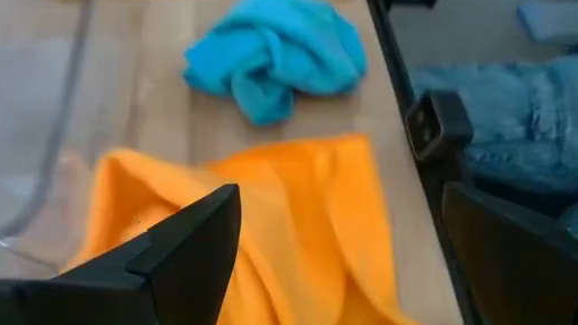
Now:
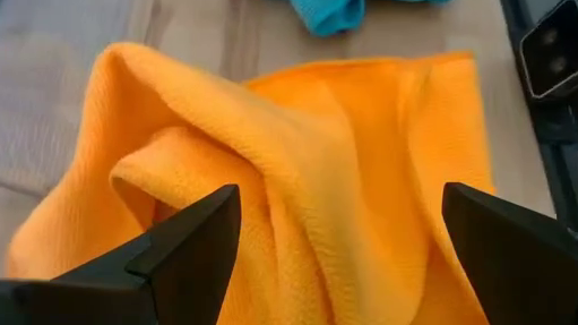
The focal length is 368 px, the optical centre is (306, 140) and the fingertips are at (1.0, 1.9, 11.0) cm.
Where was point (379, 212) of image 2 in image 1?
[310, 257]
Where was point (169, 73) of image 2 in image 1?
[155, 170]
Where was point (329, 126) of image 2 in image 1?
[270, 196]
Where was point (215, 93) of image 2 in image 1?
[187, 179]
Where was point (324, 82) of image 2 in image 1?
[265, 160]
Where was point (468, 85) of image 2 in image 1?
[364, 158]
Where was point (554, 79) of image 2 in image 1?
[424, 147]
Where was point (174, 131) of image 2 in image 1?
[160, 211]
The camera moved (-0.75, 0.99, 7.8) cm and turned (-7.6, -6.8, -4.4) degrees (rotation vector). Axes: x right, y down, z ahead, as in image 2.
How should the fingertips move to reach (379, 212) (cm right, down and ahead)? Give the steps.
In image 1: (310, 257)
Lens distortion: small
Without the rotation = (310, 257) rotated by (7.6, 6.8, 4.4) degrees = (346, 207)
Disparity in x = 346 − 379 = -33 px
Pixels from centre = 346 − 306 = 40 px
Depth = (focal length × move right − pixels from centre × move ahead) / disparity = (368 × (-0.75) − 40 × 7.8) / (-33) = (-276 − 312) / (-33) = -588 / (-33) = 17.8 cm
Right of the camera = (x − centre x) × depth / focal length = (379 − 306) × 17.8 / 368 = 3.5 cm
Down from the camera = (y − centre y) × depth / focal length = (212 − 140) × 17.8 / 368 = 3.5 cm
Offset = (right, down, depth) − fingertips = (3.5, 3.5, 17.8) − (1.0, 1.9, 11.0) = (2.5, 1.6, 6.8) cm
Is that point where the fingertips would close? no
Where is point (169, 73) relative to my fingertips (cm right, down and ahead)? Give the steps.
In image 1: (155, 170)
Lens distortion: small
Without the rotation = (155, 170) rotated by (7.6, 6.8, 4.4) degrees = (204, 111)
Disparity in y = 111 − 73 = 38 px
Pixels from centre = 111 − 140 = -29 px
Depth = (focal length × move down − pixels from centre × move ahead) / disparity = (368 × 0.99 − (-29) × 7.8) / 38 = (364.32 − (-226.2)) / 38 = 590.52 / 38 = 15.5 cm
Right of the camera = (x − centre x) × depth / focal length = (169 − 306) × 15.5 / 368 = -5.8 cm
Down from the camera = (y − centre y) × depth / focal length = (73 − 140) × 15.5 / 368 = -2.8 cm
Offset = (right, down, depth) − fingertips = (-5.8, -2.8, 15.5) − (1.0, 1.9, 11.0) = (-6.8, -4.7, 4.5) cm
Is that point where the fingertips would close? no
